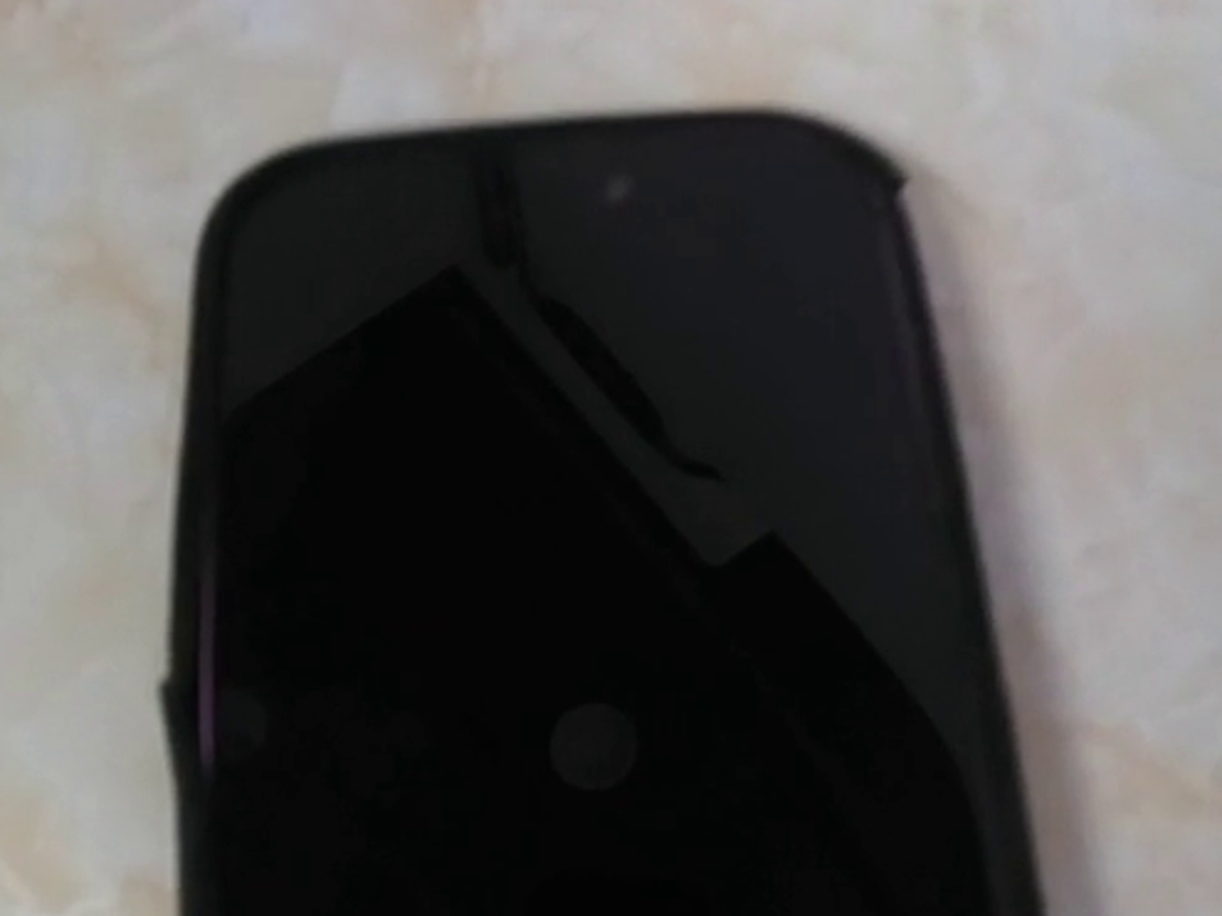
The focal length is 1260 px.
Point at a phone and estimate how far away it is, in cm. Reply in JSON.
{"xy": [608, 853], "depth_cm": 10.9}
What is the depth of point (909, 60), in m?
0.151
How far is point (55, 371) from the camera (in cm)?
13.2
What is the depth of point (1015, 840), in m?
0.111
